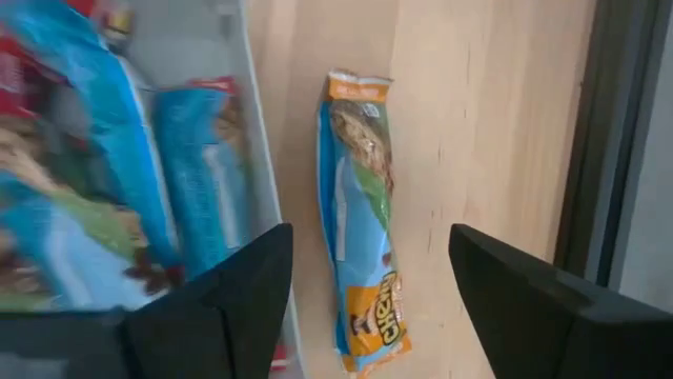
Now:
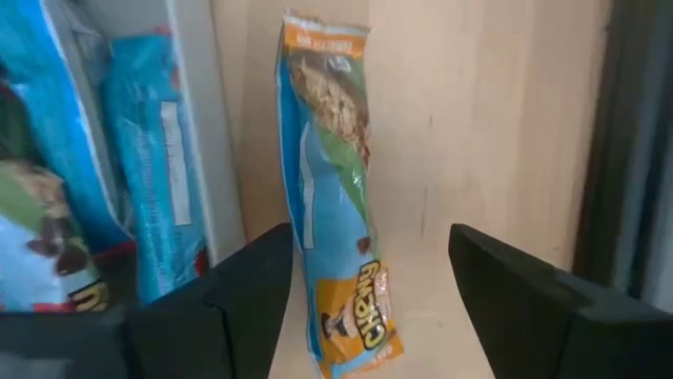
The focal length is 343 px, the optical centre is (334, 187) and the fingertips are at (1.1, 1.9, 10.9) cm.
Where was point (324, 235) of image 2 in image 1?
[353, 250]
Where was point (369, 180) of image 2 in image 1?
[393, 208]
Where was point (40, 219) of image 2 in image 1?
[132, 249]
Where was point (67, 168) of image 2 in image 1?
[137, 205]
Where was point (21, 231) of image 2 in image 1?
[118, 258]
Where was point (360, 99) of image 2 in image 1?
[386, 140]
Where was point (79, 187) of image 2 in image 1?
[150, 221]
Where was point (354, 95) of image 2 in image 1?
[383, 137]
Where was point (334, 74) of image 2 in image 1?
[368, 120]
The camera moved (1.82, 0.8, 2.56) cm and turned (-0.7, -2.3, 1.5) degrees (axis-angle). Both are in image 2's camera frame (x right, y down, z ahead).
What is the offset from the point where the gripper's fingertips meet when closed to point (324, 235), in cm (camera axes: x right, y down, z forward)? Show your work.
In image 1: (353, 250)
Lens distortion: small
With the camera's turn undone = (353, 250) rotated by (0.7, 2.3, -1.5) degrees = (368, 245)
Shift in x = 368 - 324 = 44 px
Pixels from centre = 368 - 334 = 34 px
Depth = (focal length * move right - pixels from centre * move ahead) / shift = (343 * 1.82 - 34 * 2.56) / 44 = (624.26 - 87.04) / 44 = 537.22 / 44 = 12.2 cm
Right of the camera = (x - centre x) * depth / focal length = (324 - 334) * 12.2 / 343 = -0.4 cm
Down from the camera = (y - centre y) * depth / focal length = (235 - 187) * 12.2 / 343 = 1.7 cm
From the fingertips = (right, down, depth) - fingertips = (-0.4, 1.7, 12.2) - (1.1, 1.9, 10.9) = (-1.5, -0.2, 1.3) cm
Is that point where the fingertips would close? maybe
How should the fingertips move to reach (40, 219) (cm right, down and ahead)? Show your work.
In image 1: (132, 249)
Lens distortion: small
With the camera's turn undone = (132, 249) rotated by (0.7, 2.3, -1.5) degrees = (152, 248)
Shift in x = 152 - 40 = 112 px
Pixels from centre = 152 - 334 = -182 px
Depth = (focal length * move right - pixels from centre * move ahead) / shift = (343 * 1.82 - (-182) * 2.56) / 112 = (624.26 - (-465.92)) / 112 = 1090.18 / 112 = 9.7 cm
Right of the camera: about -8.5 cm
Down from the camera: about 0.9 cm
From the fingertips = (right, down, depth) - fingertips = (-8.5, 0.9, 9.7) - (1.1, 1.9, 10.9) = (-9.6, -1.0, -1.2) cm
Is that point where the fingertips would close? no
